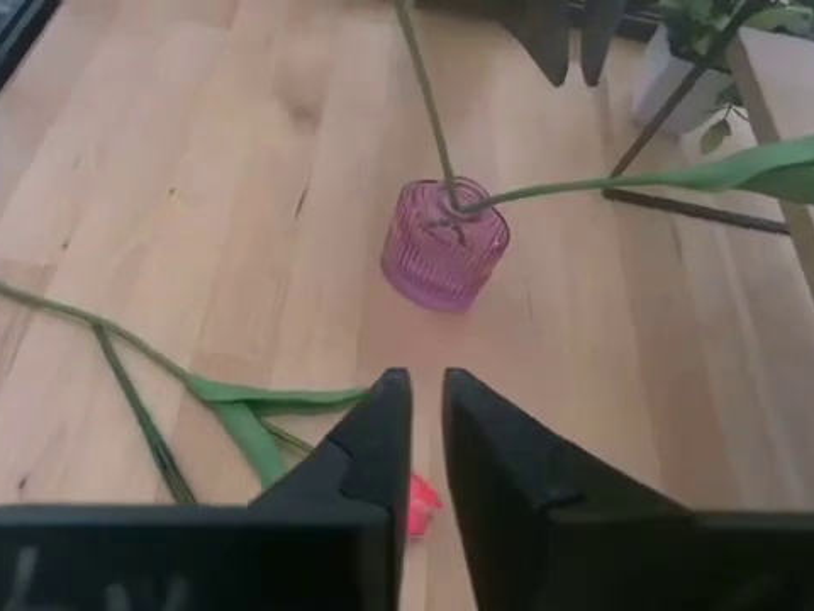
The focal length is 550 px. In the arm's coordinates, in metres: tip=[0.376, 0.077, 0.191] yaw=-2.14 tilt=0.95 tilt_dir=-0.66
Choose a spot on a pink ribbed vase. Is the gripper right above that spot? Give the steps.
Pink ribbed vase: at (443, 245)
Where the gripper would land: (334, 558)
Gap right in the image ~ 0.050 m
Gap up in the image ~ 0.153 m
Image right, in the arm's axes = (cos(yaw), sin(yaw)) = (cos(-2.14), sin(-2.14)) = (-0.539, -0.842)
Image up, in the arm's axes = (-sin(yaw), cos(yaw)) = (0.842, -0.539)
Move = gap right * image right + gap up * image up = 0.050 * (-0.539, -0.842) + 0.153 * (0.842, -0.539) = (0.102, -0.125) m
Target = tip + move = (0.376, 0.077) + (0.102, -0.125) = (0.478, -0.048) m
Length of the move = sqrt(0.102**2 + (-0.125)**2) = 0.161 m
Lined up (within 0.02 m)? 0.161 >= 0.02, so no
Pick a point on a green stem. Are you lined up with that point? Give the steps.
Green stem: at (434, 119)
Where the gripper would land: (334, 558)
Gap right in the image ~ 0.067 m
Gap up in the image ~ 0.322 m
Image right, in the arm's axes = (cos(yaw), sin(yaw)) = (cos(-2.14), sin(-2.14)) = (-0.539, -0.842)
Image up, in the arm's axes = (-sin(yaw), cos(yaw)) = (0.842, -0.539)
Move = gap right * image right + gap up * image up = 0.067 * (-0.539, -0.842) + 0.322 * (0.842, -0.539) = (0.235, -0.230) m
Target = tip + move = (0.376, 0.077) + (0.235, -0.230) = (0.611, -0.153) m
Length of the move = sqrt(0.235**2 + (-0.230)**2) = 0.329 m
Lined up (within 0.02 m)? 0.329 >= 0.02, so no
